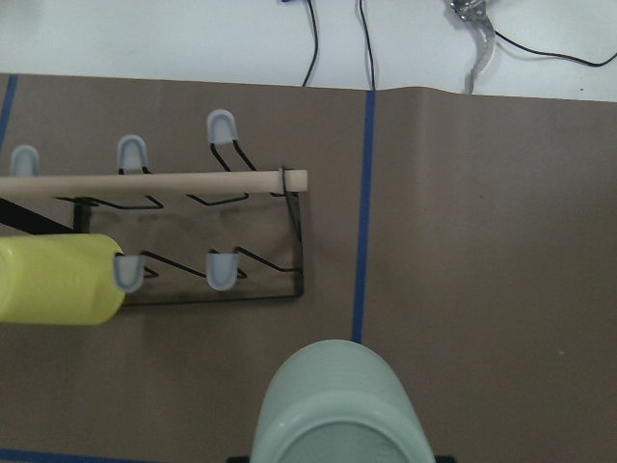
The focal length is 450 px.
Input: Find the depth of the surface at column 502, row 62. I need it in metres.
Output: Around 0.603 m.
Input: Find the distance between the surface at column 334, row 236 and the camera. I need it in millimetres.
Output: Around 459 mm.
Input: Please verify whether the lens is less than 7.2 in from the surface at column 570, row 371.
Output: No.
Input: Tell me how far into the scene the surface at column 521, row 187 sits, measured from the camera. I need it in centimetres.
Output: Around 46.7 cm.
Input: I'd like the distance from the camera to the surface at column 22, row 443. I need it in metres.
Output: Around 0.423 m.
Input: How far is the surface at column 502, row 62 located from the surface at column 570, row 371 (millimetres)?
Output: Around 403 mm.
